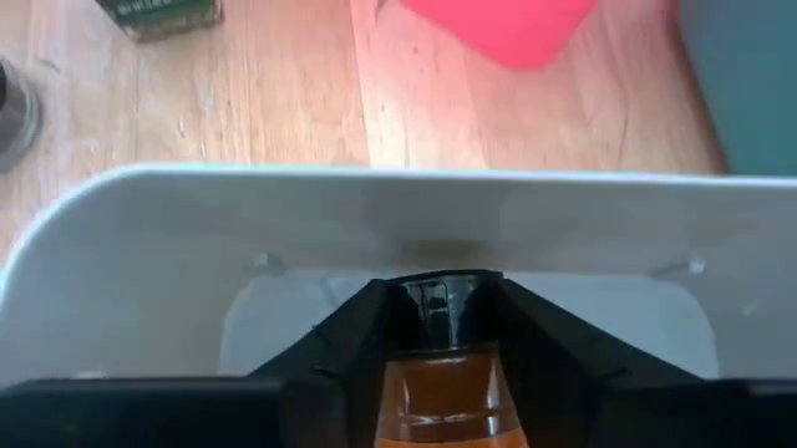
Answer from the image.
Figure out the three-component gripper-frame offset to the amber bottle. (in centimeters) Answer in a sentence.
To land the fingertips on the amber bottle, translate the gripper 0.3 centimeters left, 0.8 centimeters down and 2.8 centimeters back.
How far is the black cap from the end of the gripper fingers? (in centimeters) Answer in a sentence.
Measured at the fingertips, my distance to the black cap is 2.0 centimeters.
